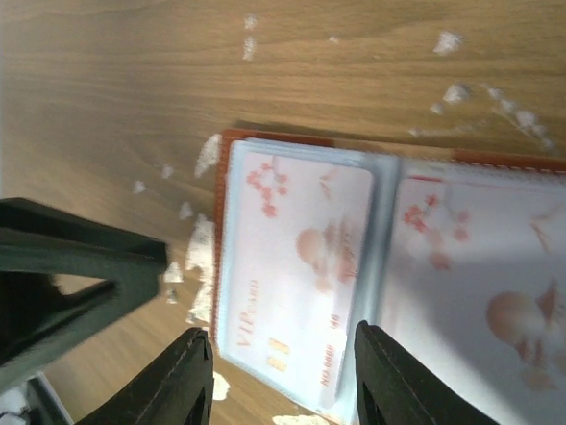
[INFO] the whitish-pink card at (300, 265) distance from the surface at (168, 416): 7.6 centimeters
[INFO] depth at the surface at (84, 164): 28.7 centimeters
[INFO] true distance the surface at (84, 164) to the surface at (218, 340): 19.5 centimeters
[INFO] straight-line distance the surface at (388, 382) to the surface at (343, 226): 5.8 centimeters
